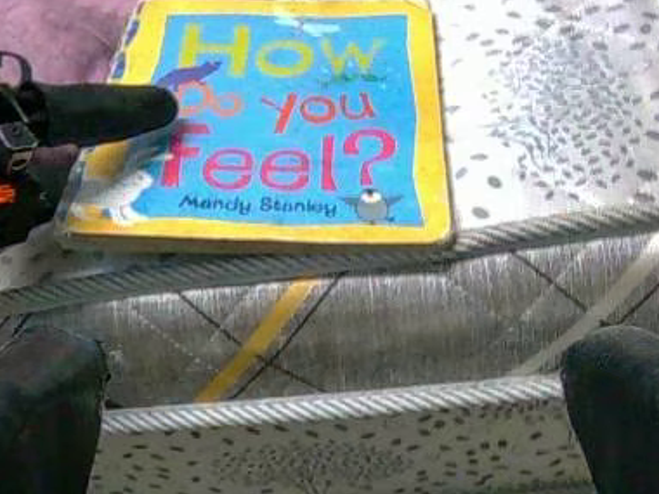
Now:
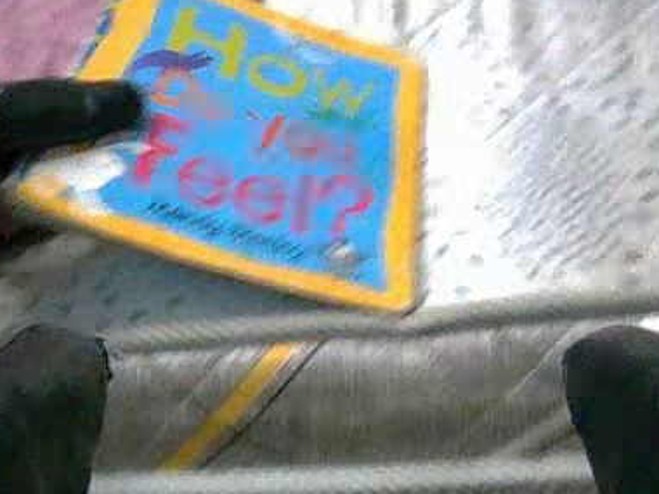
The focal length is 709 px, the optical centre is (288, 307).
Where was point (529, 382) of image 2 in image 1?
[546, 299]
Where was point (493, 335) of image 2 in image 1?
[508, 258]
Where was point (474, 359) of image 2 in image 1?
[490, 281]
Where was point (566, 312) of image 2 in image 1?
[578, 233]
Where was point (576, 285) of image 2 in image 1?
[591, 204]
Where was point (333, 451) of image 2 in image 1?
[359, 377]
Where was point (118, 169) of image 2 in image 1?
moved
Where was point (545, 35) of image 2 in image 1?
out of view
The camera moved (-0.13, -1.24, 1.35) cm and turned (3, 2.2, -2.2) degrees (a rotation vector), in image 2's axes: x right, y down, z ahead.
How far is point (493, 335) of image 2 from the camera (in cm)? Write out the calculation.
Same point in image 1: (508, 258)
Lens distortion: small
Without the rotation = (508, 258) rotated by (-3, -2.2, 2.2) degrees = (479, 303)
Shift in y = 303 - 335 = -32 px
Pixels from centre = 303 - 307 = -4 px
Depth = (focal length * move down - pixels from centre * move ahead) / shift = (709 * (-1.24) - (-4) * 1.35) / (-32) = (-879.16 - (-5.4)) / (-32) = -873.76 / (-32) = 27.3 cm
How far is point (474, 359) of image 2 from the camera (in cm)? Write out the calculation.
Same point in image 1: (490, 281)
Lens distortion: small
Without the rotation = (490, 281) rotated by (-3, -2.2, 2.2) degrees = (461, 325)
Shift in y = 325 - 359 = -34 px
Pixels from centre = 325 - 307 = 18 px
Depth = (focal length * move down - pixels from centre * move ahead) / shift = (709 * (-1.24) - 18 * 1.35) / (-34) = (-879.16 - 24.3) / (-34) = -903.46 / (-34) = 26.6 cm
